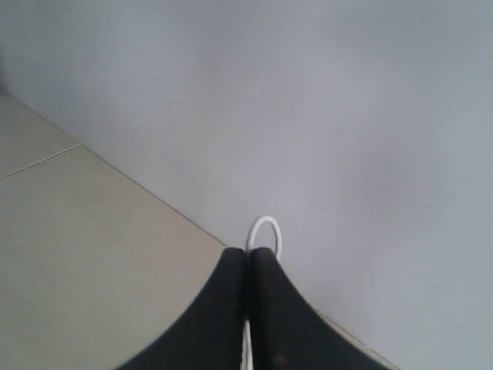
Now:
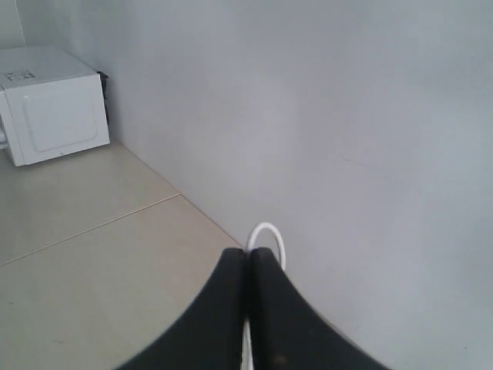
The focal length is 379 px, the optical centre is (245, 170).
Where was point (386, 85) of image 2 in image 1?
[277, 18]
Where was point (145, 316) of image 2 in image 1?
[48, 275]
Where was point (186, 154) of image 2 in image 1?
[80, 101]
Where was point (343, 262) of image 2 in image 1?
[248, 200]
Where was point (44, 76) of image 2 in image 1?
out of view
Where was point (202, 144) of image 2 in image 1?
[97, 89]
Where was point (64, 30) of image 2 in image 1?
out of view
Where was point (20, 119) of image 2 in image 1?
out of view
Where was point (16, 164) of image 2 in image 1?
out of view
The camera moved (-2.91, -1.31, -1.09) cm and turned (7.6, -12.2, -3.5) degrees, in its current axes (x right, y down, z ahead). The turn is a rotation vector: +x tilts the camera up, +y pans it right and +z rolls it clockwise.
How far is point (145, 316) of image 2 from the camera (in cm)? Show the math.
Match in image 1: (48, 275)
Lens distortion: small
Without the rotation = (48, 275) rotated by (-7.6, 12.2, 3.5) degrees = (129, 310)
Shift in x = 129 - 145 = -16 px
Pixels from centre = 129 - 245 = -116 px
Depth = (focal length * move right - pixels from centre * move ahead) / shift = (379 * (-2.91) - (-116) * (-1.09)) / (-16) = (-1102.89 - 126.44) / (-16) = -1229.33 / (-16) = 76.8 cm
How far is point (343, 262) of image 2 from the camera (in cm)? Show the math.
Match in image 1: (248, 200)
Lens distortion: small
Without the rotation = (248, 200) rotated by (-7.6, 12.2, 3.5) degrees = (328, 256)
Shift in x = 328 - 343 = -15 px
Pixels from centre = 328 - 245 = 83 px
Depth = (focal length * move right - pixels from centre * move ahead) / shift = (379 * (-2.91) - 83 * (-1.09)) / (-15) = (-1102.89 - (-90.47)) / (-15) = -1012.42 / (-15) = 67.5 cm
